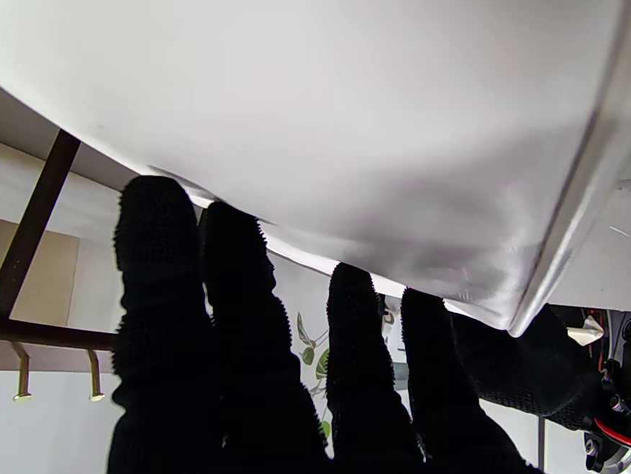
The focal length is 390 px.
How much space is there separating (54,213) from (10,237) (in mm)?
58

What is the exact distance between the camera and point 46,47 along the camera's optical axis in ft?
0.26

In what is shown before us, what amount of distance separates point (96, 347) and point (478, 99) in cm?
33.8

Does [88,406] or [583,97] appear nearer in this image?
[583,97]

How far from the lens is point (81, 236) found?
1.663 ft

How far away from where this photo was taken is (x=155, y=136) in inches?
3.78

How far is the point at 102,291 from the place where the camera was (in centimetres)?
51.9

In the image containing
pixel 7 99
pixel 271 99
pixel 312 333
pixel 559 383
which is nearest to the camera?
pixel 271 99

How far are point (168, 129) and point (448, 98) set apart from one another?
6.3 centimetres

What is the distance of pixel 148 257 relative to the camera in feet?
0.29

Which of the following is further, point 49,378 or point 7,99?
point 49,378

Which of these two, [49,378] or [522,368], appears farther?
[49,378]

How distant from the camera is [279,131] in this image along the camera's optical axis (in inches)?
2.95

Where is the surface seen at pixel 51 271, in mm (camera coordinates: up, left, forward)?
(-39, 298, 466)

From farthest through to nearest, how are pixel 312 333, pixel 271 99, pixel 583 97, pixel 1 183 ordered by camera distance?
pixel 312 333
pixel 1 183
pixel 271 99
pixel 583 97

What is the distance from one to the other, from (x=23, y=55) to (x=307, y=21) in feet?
0.23

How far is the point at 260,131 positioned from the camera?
0.252 feet

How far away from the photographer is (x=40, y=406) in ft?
1.43

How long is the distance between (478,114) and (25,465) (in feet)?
1.79

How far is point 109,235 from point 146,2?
542mm

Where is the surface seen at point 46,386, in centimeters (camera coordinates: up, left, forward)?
(-16.0, 28.8, 44.4)

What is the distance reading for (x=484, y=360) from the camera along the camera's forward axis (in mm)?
251

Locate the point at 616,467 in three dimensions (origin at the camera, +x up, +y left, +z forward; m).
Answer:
(-0.142, -0.185, 0.229)
